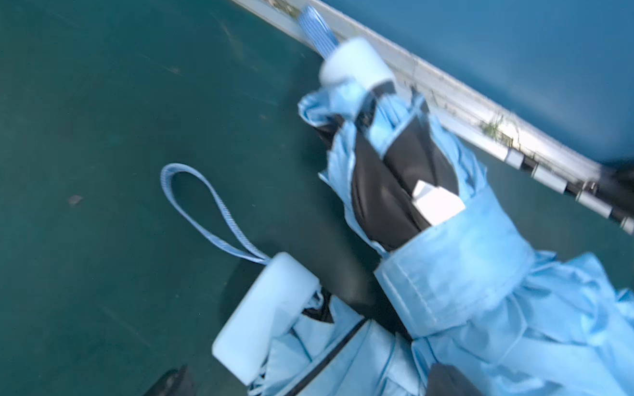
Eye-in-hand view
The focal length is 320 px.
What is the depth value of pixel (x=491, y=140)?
20.5 centimeters

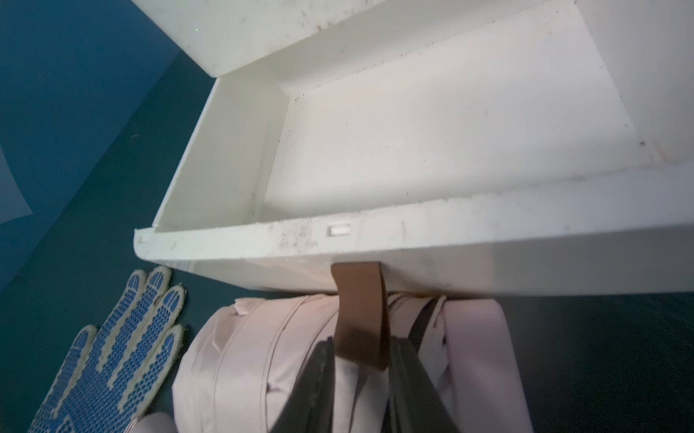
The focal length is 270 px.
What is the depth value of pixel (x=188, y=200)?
15.7 centimeters

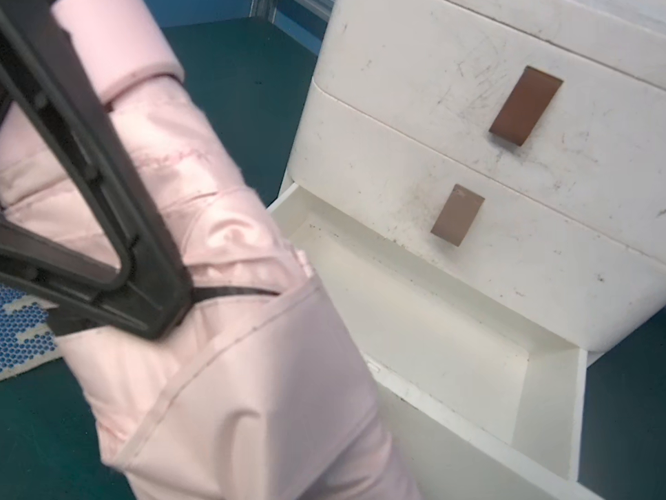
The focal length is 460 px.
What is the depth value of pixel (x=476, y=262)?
36.0 centimeters

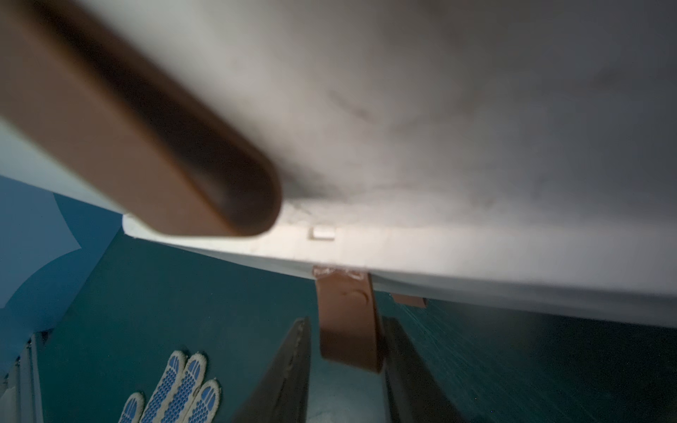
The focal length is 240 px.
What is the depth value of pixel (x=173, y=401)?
24.7 centimeters

